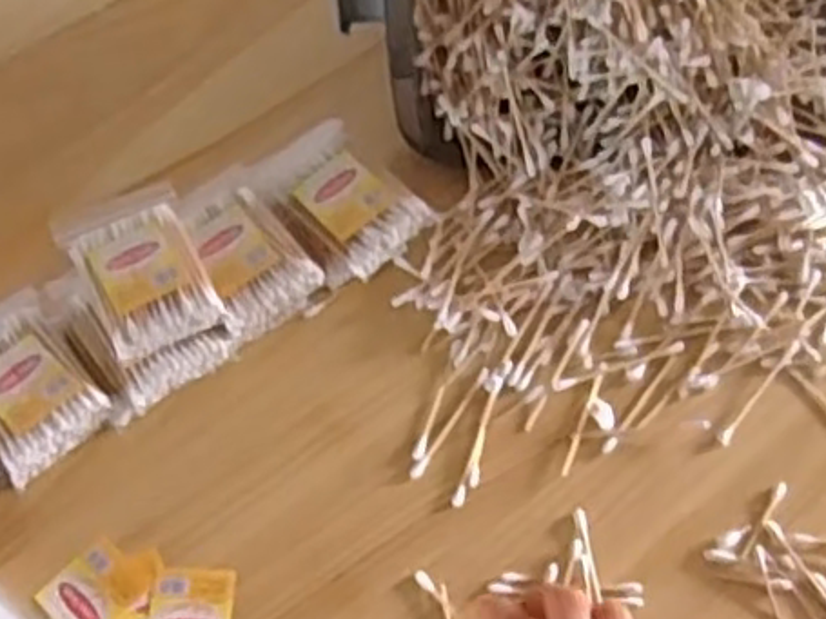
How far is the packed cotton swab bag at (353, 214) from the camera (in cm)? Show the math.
Edges: (295, 139), (391, 261)
True span ≈ 8.6 cm
Span in pixels = √((391 - 295)² + (261 - 139)²) = 155 px
Focal length ≈ 1140 px
Distance from the camera = focal length · true span / span in pixels = 1140 · 8.6 / 155 = 63.3 cm
